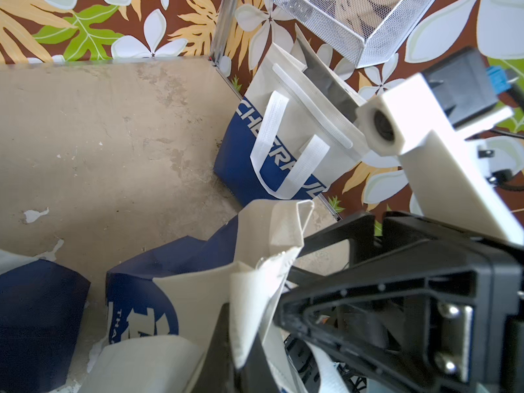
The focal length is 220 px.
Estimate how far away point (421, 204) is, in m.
0.137
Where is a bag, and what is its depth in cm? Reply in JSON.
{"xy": [292, 143], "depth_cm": 32.5}
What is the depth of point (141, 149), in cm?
46.7
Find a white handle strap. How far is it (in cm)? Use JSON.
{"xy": [329, 127], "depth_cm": 28.3}
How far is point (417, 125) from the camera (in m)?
0.110
